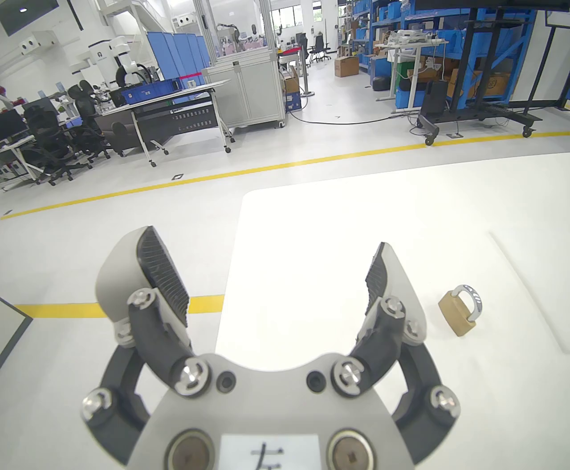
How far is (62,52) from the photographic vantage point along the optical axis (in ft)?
12.432

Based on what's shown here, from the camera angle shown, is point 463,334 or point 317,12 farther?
point 317,12

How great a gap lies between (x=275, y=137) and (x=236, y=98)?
2.571 feet

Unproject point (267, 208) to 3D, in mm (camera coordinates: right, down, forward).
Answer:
(-20, -59, 463)

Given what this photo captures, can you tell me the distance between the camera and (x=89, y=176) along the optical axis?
3.001 metres

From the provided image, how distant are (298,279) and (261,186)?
66.71 inches

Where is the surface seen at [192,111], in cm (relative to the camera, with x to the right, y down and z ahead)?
(-104.1, -153.3, 257.5)

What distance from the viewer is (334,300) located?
297 millimetres

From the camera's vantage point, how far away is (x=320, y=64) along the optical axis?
6190 mm

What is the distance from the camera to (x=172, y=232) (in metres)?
1.671

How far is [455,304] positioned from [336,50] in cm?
835.4

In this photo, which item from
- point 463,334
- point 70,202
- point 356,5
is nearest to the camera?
point 463,334

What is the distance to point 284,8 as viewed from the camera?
5.387 metres

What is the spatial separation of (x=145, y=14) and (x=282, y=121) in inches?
172.41

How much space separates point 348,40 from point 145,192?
686.4 cm

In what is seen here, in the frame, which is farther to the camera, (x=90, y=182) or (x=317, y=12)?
(x=317, y=12)

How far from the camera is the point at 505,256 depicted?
0.966ft

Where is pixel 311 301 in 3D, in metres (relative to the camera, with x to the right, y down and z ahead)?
(0.049, 0.094, 0.303)

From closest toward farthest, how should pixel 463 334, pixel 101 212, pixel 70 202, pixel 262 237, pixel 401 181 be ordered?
pixel 463 334 → pixel 262 237 → pixel 401 181 → pixel 101 212 → pixel 70 202

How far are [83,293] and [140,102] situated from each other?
6.605 feet

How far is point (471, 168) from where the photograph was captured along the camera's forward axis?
0.450m

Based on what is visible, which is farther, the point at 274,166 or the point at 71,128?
the point at 71,128

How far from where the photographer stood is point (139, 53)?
4.218 meters
